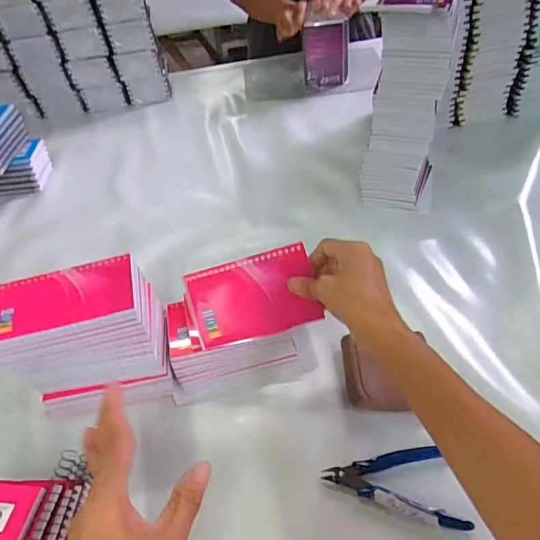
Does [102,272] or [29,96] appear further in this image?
[29,96]

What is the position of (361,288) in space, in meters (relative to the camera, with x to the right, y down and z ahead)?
(0.077, 0.015, 0.401)

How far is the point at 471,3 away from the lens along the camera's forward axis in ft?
2.447

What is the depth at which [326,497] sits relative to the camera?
1.382ft

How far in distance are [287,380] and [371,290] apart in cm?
17.1

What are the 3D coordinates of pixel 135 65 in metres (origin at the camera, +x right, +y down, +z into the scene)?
(-0.300, -0.455, 1.066)

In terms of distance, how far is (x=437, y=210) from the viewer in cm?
71.8

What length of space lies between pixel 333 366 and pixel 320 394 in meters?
0.039

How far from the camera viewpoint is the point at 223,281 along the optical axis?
48.6 centimetres

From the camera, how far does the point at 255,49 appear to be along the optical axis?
133.5 cm

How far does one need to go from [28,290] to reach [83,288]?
5.5cm

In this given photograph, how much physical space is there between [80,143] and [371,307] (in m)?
0.859

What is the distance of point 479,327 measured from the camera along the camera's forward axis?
0.532 m

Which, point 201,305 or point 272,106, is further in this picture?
point 272,106

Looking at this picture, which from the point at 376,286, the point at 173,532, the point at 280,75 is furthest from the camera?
the point at 280,75

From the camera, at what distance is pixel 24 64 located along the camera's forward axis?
103.8 cm

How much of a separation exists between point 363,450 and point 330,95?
0.856 meters

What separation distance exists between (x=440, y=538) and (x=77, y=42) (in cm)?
109.8

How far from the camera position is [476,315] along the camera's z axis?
54.7cm

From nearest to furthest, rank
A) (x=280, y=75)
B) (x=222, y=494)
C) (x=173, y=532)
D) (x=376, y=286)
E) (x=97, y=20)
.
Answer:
1. (x=173, y=532)
2. (x=376, y=286)
3. (x=222, y=494)
4. (x=97, y=20)
5. (x=280, y=75)

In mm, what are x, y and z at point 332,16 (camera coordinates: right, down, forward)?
(131, -532, 1001)

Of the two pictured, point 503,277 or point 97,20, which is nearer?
point 503,277

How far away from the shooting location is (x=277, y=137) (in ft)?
3.147
